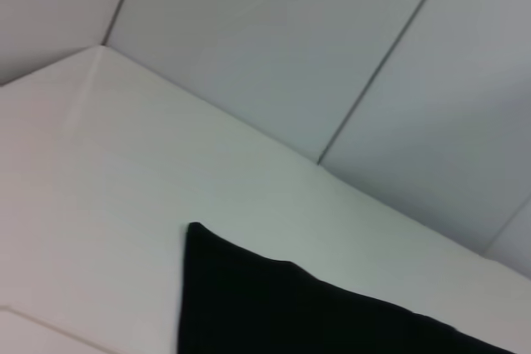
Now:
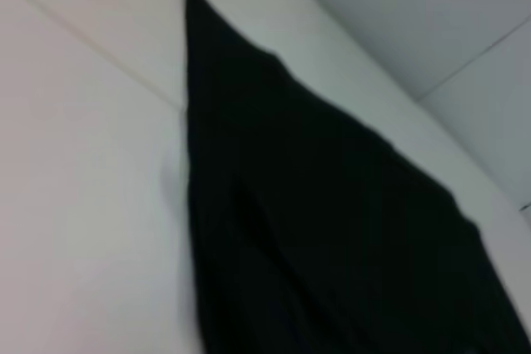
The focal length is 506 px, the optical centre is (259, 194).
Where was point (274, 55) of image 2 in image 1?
[289, 261]
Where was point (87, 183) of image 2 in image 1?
out of view
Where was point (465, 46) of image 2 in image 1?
[514, 190]
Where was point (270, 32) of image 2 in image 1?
[285, 237]
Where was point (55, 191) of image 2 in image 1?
out of view
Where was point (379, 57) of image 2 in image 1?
[425, 219]
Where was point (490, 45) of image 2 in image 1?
out of view
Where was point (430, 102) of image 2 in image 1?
[497, 253]
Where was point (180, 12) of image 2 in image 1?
[175, 254]
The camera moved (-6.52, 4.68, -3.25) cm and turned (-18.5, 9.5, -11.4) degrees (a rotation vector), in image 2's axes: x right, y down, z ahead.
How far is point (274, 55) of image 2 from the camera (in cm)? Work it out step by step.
Match in image 1: (289, 261)
Lens distortion: small
Corrected for the turn = (289, 261) rotated by (18.5, -9.5, 11.4) degrees = (207, 93)
Parallax in x = 207 - 274 = -67 px
Pixels from centre = 207 - 259 = -52 px
Depth = (focal length × move right - pixels from centre × move ahead) / parallax = (506 × (-6.52) - (-52) × (-3.25)) / (-67) = (-3299.12 - 169) / (-67) = -3468.12 / (-67) = 51.8 cm
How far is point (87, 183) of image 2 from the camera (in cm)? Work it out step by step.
Match in image 1: out of view, so can't triangulate
Depth by eye ≈ 23.5 cm
